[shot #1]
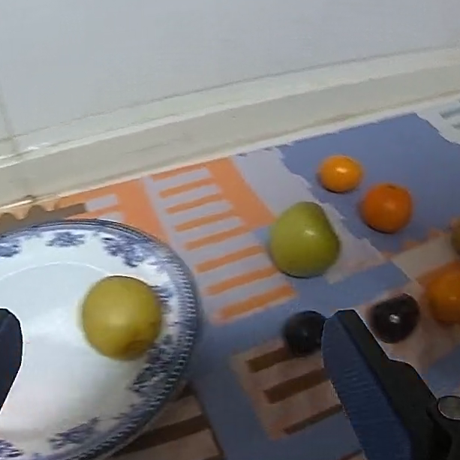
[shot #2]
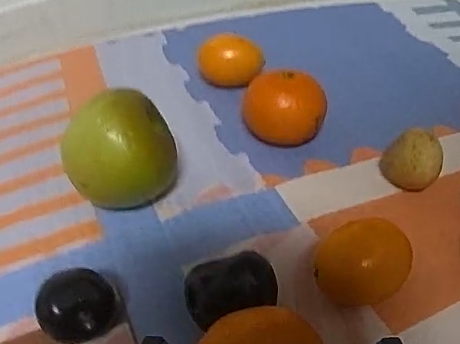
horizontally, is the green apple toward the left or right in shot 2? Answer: left
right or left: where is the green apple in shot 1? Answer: right
